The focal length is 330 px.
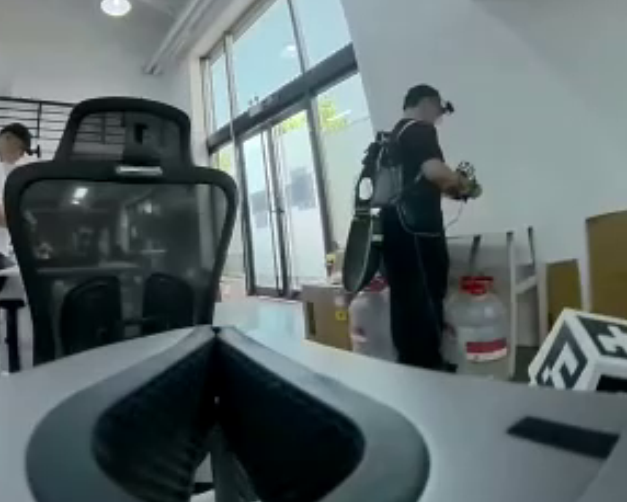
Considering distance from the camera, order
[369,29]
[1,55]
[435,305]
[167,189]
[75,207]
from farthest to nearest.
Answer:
[1,55], [369,29], [435,305], [167,189], [75,207]

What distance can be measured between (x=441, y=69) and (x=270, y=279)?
3.262 meters

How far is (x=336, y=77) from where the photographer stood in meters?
3.312

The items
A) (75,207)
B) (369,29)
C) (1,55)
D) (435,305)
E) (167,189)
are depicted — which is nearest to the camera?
(75,207)

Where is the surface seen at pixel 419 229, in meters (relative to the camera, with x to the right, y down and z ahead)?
(0.511, -0.094, 1.645)

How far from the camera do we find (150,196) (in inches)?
24.53

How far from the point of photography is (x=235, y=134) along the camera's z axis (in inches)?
180.61

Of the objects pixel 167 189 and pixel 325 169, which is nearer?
pixel 167 189

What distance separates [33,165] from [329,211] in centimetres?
342.9

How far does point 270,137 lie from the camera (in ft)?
13.911

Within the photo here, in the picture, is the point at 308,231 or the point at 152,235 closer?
the point at 152,235

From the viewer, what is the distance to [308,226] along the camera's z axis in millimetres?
4069

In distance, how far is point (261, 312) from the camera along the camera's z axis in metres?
3.902

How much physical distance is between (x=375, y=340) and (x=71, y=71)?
229.52 inches

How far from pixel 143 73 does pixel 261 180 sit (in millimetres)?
3273

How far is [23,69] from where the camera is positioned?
335.1 cm

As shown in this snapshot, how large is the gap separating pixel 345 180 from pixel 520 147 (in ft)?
5.991

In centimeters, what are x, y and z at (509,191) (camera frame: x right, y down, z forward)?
(134.8, -34.0, 222.2)

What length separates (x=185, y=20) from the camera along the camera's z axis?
12.917ft

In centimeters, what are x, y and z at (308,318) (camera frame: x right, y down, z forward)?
(-3.5, 54.4, 275.4)

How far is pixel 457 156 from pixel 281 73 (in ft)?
8.433

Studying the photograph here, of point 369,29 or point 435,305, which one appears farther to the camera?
point 369,29

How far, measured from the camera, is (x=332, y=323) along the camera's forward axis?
2557 millimetres
